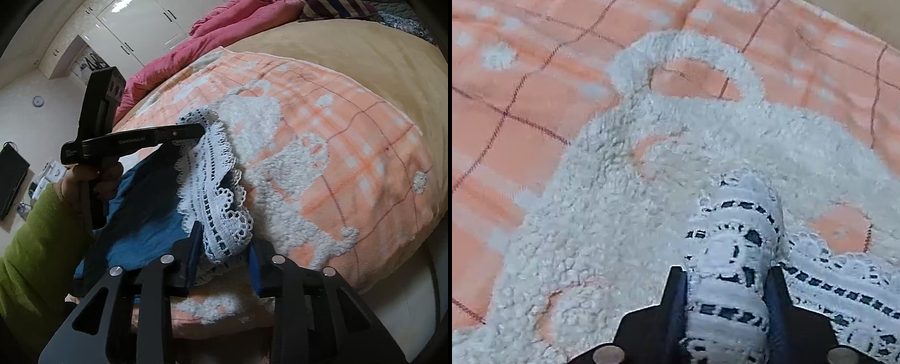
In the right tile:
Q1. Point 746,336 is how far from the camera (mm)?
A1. 95 millimeters

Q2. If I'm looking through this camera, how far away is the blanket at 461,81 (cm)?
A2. 16.3 centimeters

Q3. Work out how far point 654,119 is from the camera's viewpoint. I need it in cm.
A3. 17.0 centimeters

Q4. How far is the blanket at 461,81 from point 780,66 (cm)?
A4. 16.2 centimeters

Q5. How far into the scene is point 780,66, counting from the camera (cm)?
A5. 20.7 centimeters

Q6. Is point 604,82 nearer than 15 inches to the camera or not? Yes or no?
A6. Yes

